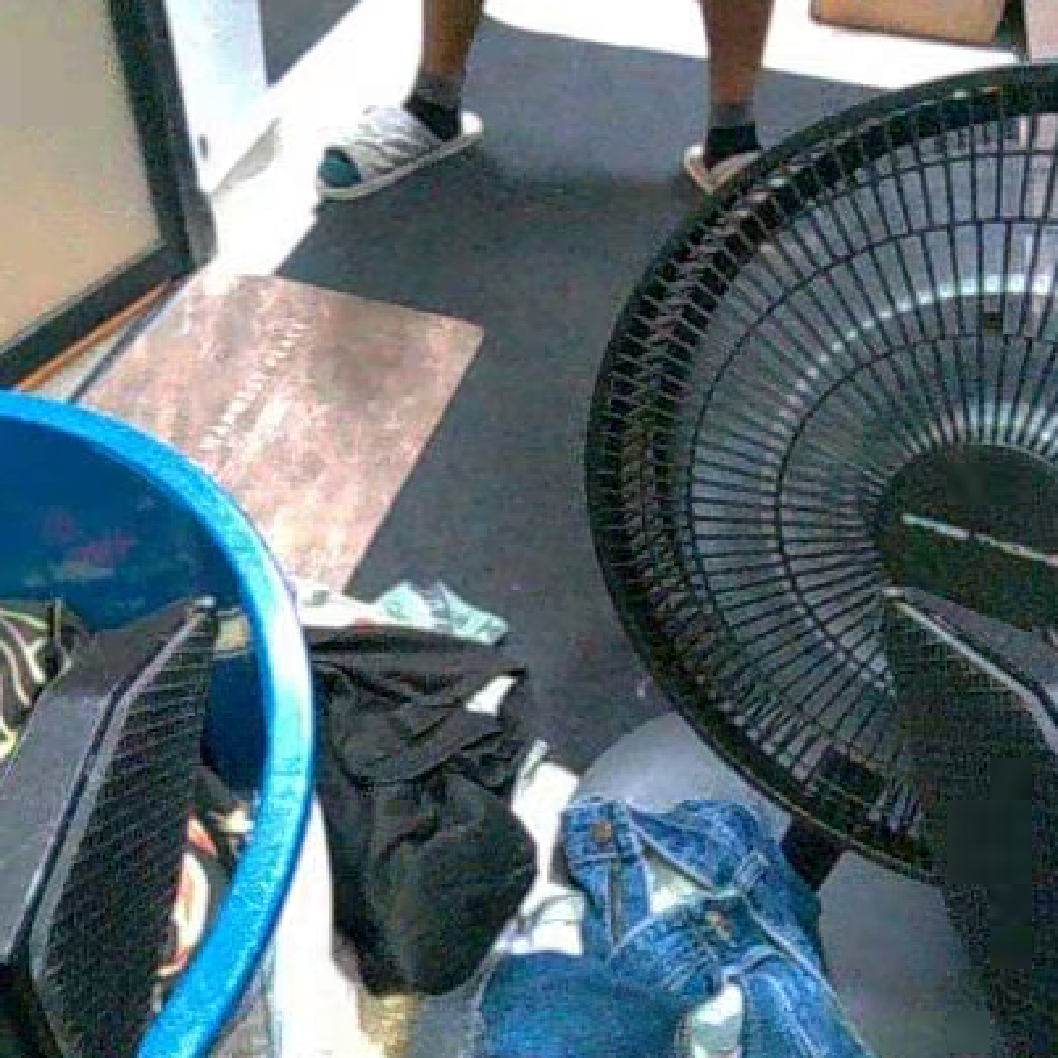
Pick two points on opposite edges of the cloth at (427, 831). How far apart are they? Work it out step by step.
Actual size ≈ 20.2 cm
Edge pixels: (414, 634), (438, 991)
Size in pixels = √((438 - 414)² + (991 - 634)²) = 358 px
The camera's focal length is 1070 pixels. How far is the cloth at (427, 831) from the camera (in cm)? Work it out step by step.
Depth = focal length × actual size / size in pixels = 1070 × 20.2 / 358 = 60.4 cm
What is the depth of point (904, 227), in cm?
38.7
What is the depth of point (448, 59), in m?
1.356
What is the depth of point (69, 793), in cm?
7.8
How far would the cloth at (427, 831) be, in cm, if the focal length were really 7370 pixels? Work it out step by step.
Depth = focal length × actual size / size in pixels = 7370 × 20.2 / 358 = 415.8 cm
